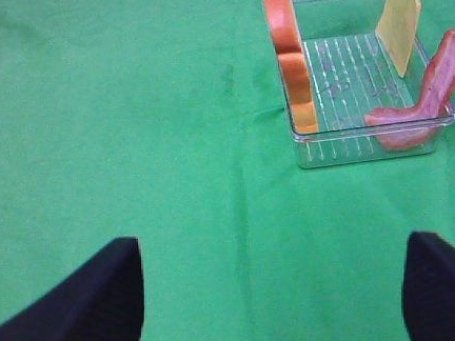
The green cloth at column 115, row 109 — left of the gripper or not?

yes

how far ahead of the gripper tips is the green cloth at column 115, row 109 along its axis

It's 37.8 centimetres.

